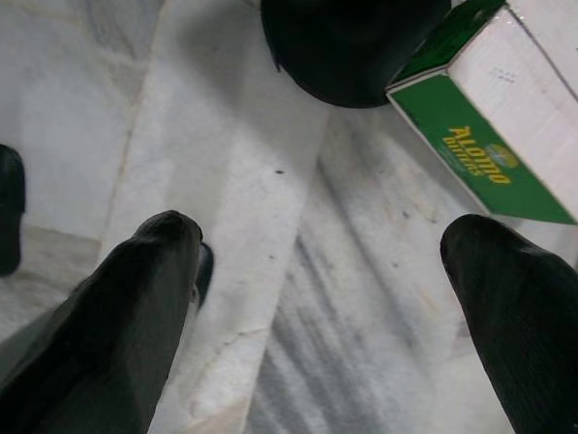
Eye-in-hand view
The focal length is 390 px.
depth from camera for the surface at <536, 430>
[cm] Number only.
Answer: 6.6
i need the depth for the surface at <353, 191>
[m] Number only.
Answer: 0.627
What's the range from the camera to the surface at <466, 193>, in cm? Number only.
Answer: 63.3
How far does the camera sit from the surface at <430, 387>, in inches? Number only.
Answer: 26.2
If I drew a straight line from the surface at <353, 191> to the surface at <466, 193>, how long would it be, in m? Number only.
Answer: 0.185
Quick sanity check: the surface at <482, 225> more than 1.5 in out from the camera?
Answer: yes
